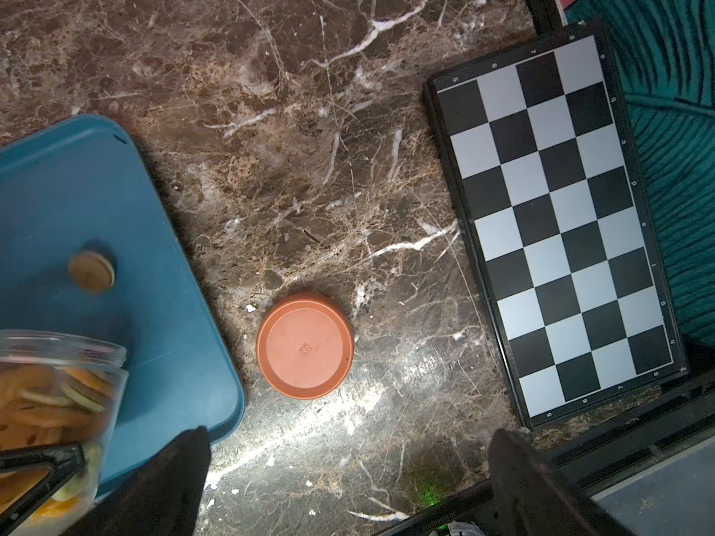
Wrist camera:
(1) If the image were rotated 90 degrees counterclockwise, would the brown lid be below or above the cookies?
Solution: above
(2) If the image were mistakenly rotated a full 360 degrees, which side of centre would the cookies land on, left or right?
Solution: left
